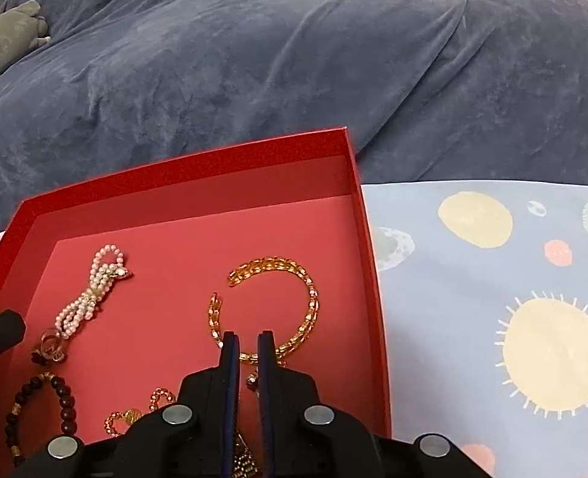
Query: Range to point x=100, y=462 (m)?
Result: About 0.062 m.
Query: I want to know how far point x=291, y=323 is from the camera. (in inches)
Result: About 7.2 in.
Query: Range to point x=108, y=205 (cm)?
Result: About 23.5 cm.
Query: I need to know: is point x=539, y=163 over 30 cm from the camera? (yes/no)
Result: Yes.
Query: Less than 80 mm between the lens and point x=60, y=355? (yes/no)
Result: No.
